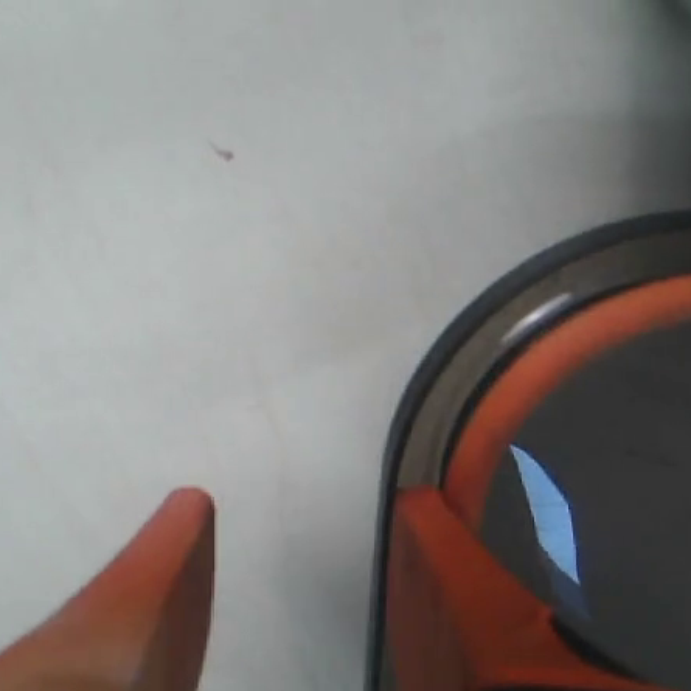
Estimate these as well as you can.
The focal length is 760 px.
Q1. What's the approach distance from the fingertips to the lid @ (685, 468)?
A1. Around 0.033 meters.

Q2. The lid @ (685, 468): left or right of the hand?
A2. Right.

